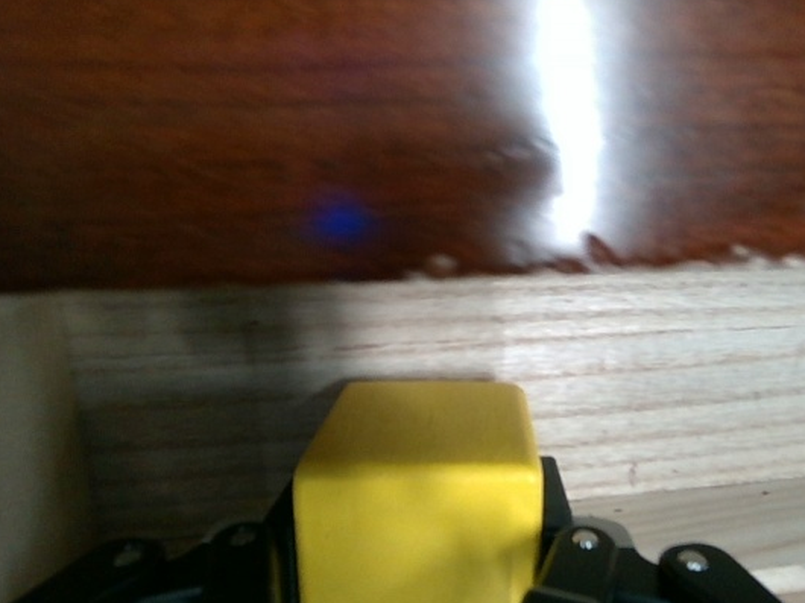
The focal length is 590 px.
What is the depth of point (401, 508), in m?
0.12
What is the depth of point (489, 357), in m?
0.18
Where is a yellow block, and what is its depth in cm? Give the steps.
Position in the image: (419, 483)
Endpoints: (295, 508), (541, 508)
Apparent size = 541 − 295 = 246 px
Actual size ≈ 4.9 cm
Depth = focal length × actual size ÷ apparent size = 590 × 4.9 ÷ 246 = 11.8 cm
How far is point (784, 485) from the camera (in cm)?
19.6
